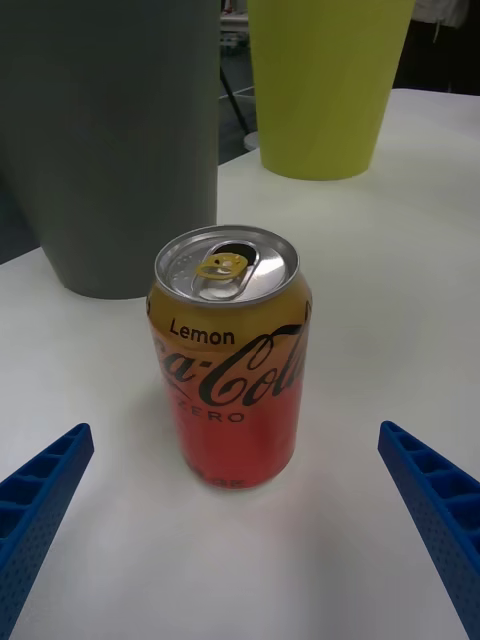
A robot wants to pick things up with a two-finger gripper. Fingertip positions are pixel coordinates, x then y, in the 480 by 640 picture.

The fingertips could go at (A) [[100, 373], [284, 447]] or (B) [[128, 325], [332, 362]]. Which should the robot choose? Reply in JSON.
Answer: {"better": "B", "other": "misses"}

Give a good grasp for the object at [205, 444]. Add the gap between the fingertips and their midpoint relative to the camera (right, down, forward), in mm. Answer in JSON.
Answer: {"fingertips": [[126, 331], [334, 319]], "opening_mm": 88, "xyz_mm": [-3, 1, 165]}

